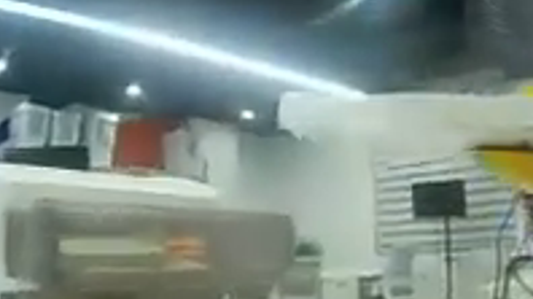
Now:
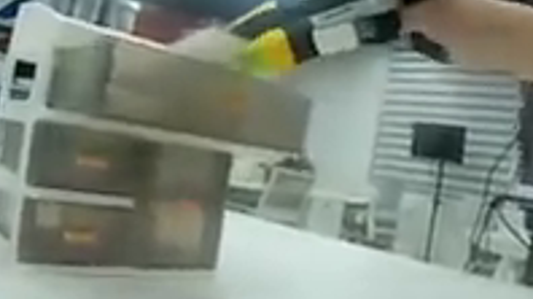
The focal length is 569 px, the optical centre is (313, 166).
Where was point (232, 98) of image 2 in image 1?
[200, 238]
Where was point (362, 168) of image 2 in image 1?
[368, 237]
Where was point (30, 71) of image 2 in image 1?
out of view
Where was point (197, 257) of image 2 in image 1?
out of view
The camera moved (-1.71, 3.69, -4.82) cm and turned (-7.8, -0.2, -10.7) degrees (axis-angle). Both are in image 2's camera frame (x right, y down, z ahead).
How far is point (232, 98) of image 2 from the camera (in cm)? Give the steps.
Same point in image 1: (200, 238)
Lens distortion: small
With the camera's turn undone = (200, 238) rotated by (7.8, 0.2, 10.7) degrees = (199, 139)
Parallax in y = 139 - 98 = 41 px
Pixels from centre = 139 - 166 = -27 px
Depth = (focal length * move down - pixels from centre * move ahead) / parallax = (569 * 3.69 - (-27) * (-4.82)) / 41 = (2099.61 - 130.14) / 41 = 1969.47 / 41 = 48.0 cm
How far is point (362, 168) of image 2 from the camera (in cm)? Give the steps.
Same point in image 1: (368, 237)
Lens distortion: small
With the camera's turn undone = (368, 237) rotated by (7.8, 0.2, 10.7) degrees = (363, 169)
Parallax in x = 363 - 362 = 1 px, too small to triangulate
Estimated depth ~ 584.6 cm
